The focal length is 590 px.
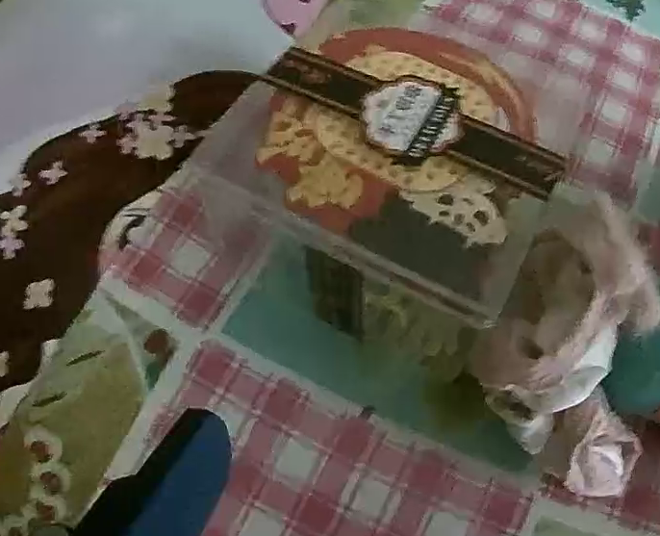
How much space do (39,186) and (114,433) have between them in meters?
0.10

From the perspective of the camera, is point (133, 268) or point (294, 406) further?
point (133, 268)

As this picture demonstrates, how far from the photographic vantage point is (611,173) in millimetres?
230

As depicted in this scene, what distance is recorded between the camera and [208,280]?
21.4 cm

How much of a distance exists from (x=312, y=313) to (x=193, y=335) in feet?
0.14

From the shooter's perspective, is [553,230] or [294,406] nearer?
[553,230]

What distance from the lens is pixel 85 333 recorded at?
0.20 m

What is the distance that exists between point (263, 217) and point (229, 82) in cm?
11.6

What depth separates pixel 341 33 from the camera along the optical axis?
187mm

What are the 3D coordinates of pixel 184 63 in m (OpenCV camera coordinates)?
(-0.070, -0.092, 0.256)

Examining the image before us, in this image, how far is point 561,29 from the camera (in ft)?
0.88

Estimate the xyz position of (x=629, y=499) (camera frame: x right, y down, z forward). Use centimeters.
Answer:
(9.8, 8.1, 17.2)

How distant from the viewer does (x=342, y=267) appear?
15.9 centimetres

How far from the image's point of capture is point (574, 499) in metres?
0.17

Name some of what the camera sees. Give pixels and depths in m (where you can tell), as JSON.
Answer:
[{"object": "brown band", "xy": [495, 153]}, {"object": "pink plush toy", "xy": [563, 347], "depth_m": 0.129}]

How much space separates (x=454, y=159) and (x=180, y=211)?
4.53 inches

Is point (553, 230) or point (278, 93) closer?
point (553, 230)

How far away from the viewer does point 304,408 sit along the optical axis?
0.19 metres
